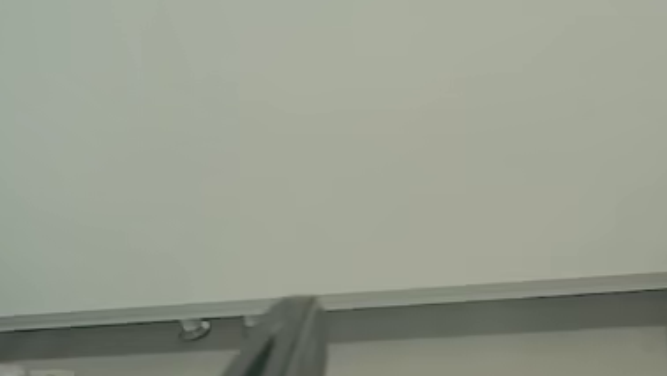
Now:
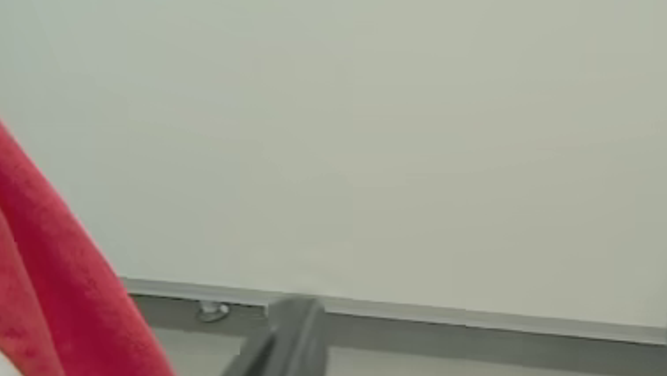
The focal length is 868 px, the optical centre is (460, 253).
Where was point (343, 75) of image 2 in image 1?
[280, 73]
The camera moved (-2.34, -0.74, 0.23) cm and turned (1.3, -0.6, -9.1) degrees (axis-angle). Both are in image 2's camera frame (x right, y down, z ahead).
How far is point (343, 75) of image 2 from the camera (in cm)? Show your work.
Match in image 1: (280, 73)
Lens distortion: small
Corrected for the turn = (280, 73) rotated by (-1.3, 0.6, 9.1) degrees = (319, 68)
Parallax in x = 319 − 343 = -24 px
Pixels from centre = 319 − 460 = -141 px
Depth = (focal length × move right − pixels from centre × move ahead) ÷ parallax = (868 × (-2.34) − (-141) × 0.23) ÷ (-24) = (-2031.12 − (-32.43)) ÷ (-24) = -1998.69 ÷ (-24) = 83.3 cm
